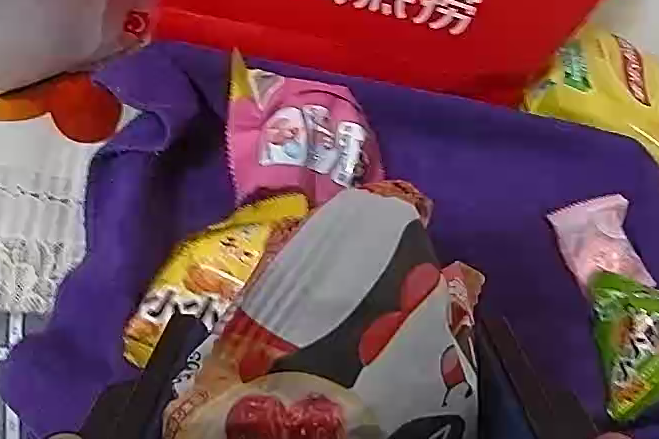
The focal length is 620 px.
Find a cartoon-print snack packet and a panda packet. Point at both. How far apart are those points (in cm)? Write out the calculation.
Cartoon-print snack packet: at (294, 135), depth ≈ 24.3 cm
Panda packet: at (333, 384), depth ≈ 8.6 cm
Difference across the image ≈ 4.9 cm
Depth difference = 24.3 − 8.6 = 15.7 cm
Total distance = √(difference across the image² + depth difference²) = √(4.9² + 15.7²) = 16.4 cm
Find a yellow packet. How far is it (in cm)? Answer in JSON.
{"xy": [210, 266], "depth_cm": 22.5}
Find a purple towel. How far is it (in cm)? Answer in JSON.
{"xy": [494, 167], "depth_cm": 36.7}
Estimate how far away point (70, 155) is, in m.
0.286
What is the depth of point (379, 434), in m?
0.086
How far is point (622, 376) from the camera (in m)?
0.289
